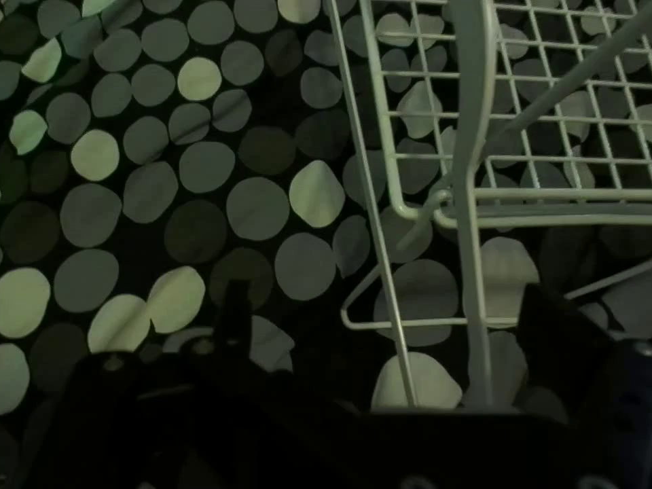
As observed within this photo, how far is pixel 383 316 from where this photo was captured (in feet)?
1.400

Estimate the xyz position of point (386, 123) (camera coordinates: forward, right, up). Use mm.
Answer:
(275, 33, 66)

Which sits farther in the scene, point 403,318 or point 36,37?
point 36,37

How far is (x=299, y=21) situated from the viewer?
0.467m

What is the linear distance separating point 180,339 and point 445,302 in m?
0.225

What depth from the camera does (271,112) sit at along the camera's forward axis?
447mm

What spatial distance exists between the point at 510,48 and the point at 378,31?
0.466 feet

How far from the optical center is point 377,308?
16.73 inches

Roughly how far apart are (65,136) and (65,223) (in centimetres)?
7.7

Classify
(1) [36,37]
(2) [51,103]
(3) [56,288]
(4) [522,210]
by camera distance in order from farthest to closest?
(1) [36,37] → (2) [51,103] → (3) [56,288] → (4) [522,210]

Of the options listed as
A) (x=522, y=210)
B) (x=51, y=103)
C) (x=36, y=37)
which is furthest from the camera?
(x=36, y=37)

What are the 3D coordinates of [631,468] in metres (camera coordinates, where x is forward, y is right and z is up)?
(0.075, 0.044, -0.032)

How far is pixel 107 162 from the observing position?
41.5cm

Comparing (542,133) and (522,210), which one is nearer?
(522,210)

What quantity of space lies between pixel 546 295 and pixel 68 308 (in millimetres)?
361

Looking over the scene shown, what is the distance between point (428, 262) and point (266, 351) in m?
0.156

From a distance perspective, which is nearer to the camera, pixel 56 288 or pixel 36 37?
pixel 56 288

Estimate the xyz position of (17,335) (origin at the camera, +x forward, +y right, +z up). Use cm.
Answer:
(38.4, -24.7, -7.3)

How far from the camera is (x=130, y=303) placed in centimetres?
38.9

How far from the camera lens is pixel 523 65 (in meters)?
0.528

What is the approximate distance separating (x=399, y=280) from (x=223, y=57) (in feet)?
0.831

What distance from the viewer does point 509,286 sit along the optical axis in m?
0.456

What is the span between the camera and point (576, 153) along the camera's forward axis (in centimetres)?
50.5
